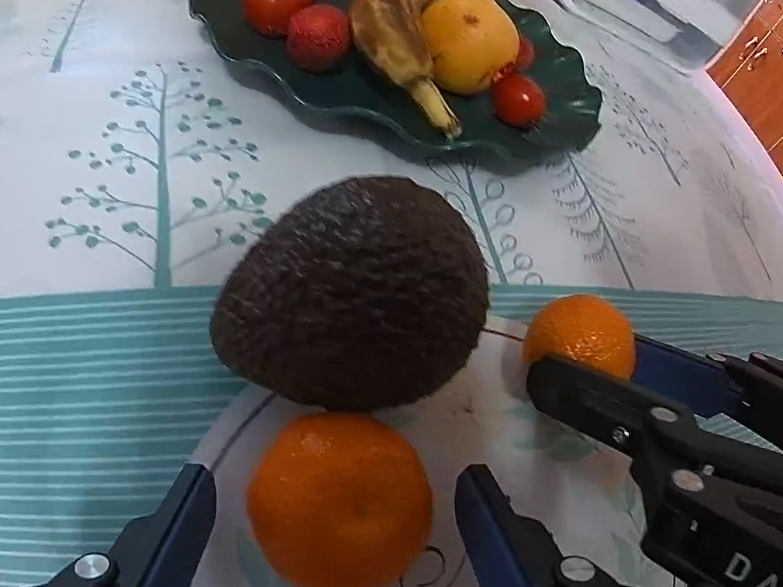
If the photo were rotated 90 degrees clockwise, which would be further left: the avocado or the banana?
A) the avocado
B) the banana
A
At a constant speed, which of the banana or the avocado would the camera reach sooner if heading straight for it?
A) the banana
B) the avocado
B
